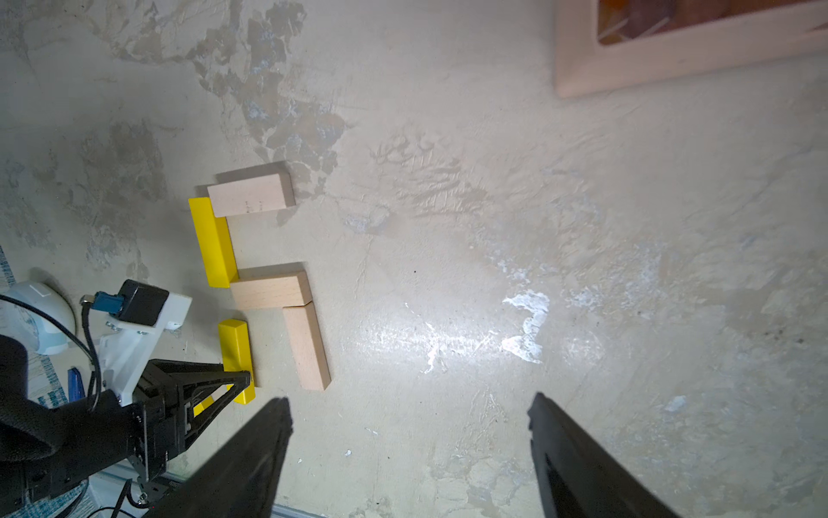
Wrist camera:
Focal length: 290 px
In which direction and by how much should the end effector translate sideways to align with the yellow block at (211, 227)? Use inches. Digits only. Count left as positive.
+8.1

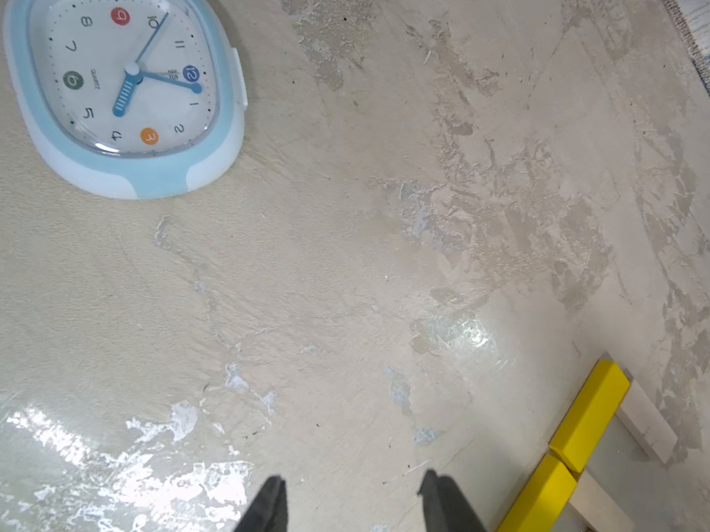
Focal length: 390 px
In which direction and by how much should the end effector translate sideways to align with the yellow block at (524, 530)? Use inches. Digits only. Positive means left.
-4.9

